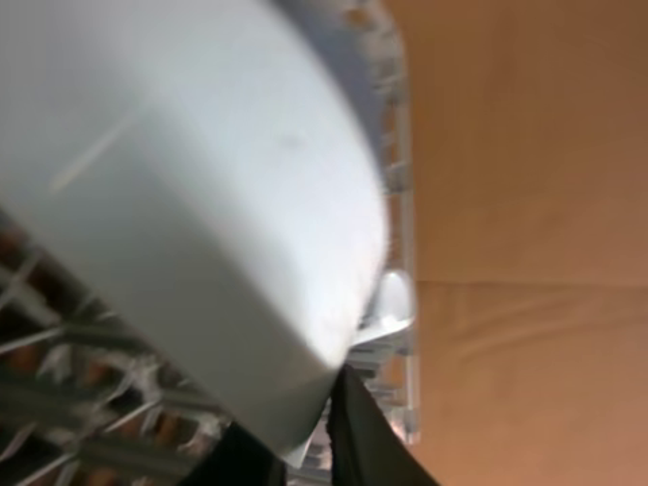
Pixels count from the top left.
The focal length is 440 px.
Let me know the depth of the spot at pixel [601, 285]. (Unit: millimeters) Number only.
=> 536
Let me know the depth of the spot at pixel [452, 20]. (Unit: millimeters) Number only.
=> 558
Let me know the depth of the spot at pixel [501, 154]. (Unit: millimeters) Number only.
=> 557
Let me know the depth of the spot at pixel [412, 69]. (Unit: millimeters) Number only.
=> 583
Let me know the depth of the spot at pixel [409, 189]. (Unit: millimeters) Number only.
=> 603
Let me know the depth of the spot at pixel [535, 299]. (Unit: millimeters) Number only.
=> 564
